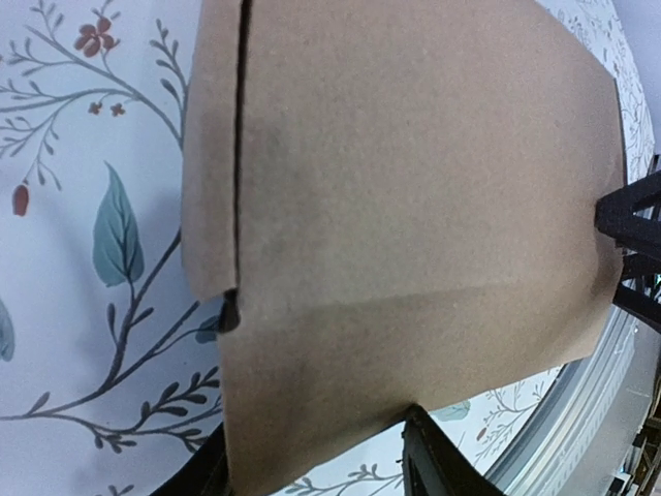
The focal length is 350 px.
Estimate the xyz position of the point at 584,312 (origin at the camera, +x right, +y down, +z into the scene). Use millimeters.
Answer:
(108, 30, 119)

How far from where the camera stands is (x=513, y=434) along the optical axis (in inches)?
6.93

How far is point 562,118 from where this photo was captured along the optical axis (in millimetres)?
93

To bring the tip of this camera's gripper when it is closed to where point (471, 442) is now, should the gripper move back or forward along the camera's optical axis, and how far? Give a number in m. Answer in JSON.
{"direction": "forward", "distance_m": 0.062}

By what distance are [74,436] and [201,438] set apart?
41 millimetres

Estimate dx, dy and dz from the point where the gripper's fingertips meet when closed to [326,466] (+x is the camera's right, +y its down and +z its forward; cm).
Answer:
(-0.1, 3.2, 2.2)

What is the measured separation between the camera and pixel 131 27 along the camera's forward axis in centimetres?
7.8

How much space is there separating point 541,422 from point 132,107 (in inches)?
12.10

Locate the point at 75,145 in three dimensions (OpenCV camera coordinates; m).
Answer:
(-0.067, -0.026, 0.075)

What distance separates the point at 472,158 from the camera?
0.07 meters

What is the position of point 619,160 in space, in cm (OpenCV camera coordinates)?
(13.3, -3.7, 12.0)

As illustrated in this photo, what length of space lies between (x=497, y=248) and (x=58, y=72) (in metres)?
0.13

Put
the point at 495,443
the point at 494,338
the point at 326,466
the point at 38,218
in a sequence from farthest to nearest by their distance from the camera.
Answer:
the point at 495,443, the point at 326,466, the point at 494,338, the point at 38,218

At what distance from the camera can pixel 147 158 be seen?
0.09 m

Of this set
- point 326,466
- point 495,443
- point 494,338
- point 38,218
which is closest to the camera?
point 38,218

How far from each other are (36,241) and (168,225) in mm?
38

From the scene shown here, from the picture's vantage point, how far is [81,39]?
7.2 cm

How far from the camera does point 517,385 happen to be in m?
0.17

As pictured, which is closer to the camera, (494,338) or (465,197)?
(465,197)

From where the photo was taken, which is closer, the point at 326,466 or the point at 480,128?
the point at 480,128

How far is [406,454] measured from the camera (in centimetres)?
8.6

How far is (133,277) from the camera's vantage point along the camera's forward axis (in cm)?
8.5

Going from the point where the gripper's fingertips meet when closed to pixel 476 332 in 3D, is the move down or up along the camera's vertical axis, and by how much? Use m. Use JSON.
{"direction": "up", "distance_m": 0.028}

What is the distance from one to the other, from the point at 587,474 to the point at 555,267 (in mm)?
422

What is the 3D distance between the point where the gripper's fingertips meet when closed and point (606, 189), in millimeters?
138

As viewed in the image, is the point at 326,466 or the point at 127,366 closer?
the point at 127,366
